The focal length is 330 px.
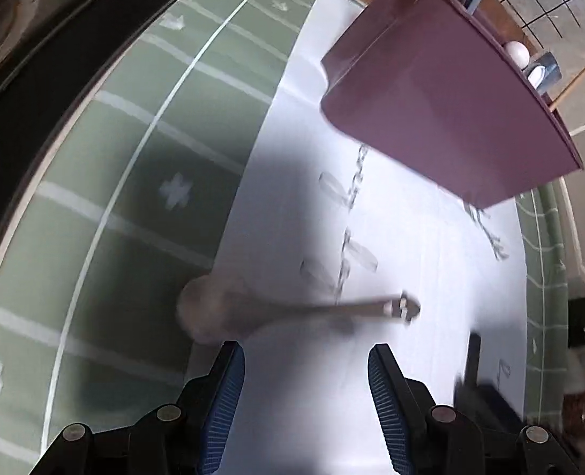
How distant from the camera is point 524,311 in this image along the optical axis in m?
0.262

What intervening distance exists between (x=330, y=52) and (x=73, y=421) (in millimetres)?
250

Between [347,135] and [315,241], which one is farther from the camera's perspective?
[347,135]

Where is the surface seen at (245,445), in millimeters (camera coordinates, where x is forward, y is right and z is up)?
(112, -20, -83)

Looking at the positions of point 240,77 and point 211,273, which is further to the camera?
point 240,77

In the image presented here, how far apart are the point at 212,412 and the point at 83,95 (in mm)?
140

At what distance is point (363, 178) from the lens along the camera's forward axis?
0.192m

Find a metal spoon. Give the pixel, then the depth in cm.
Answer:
(283, 311), 14.1 cm

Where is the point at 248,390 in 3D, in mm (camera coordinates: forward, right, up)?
(122, -18, -61)

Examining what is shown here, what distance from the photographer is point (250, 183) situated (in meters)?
0.153

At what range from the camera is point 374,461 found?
0.136 metres

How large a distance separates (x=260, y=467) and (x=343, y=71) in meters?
0.211

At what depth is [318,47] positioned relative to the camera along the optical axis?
8.56 inches

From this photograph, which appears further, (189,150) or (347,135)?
(347,135)

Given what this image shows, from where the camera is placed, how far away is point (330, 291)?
15.7 centimetres

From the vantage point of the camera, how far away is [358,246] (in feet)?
0.572

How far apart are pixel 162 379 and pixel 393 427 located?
0.269ft

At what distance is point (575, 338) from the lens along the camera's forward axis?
28.6 centimetres
